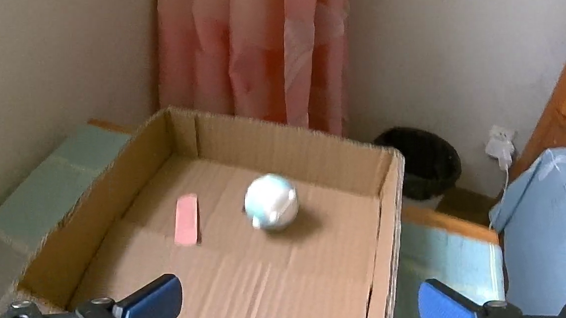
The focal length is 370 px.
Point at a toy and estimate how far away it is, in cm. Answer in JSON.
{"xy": [271, 208], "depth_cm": 31.4}
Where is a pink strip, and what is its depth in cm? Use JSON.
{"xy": [186, 220], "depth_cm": 33.7}
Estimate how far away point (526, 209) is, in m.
0.845
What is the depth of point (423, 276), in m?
0.341
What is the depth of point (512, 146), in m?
1.024
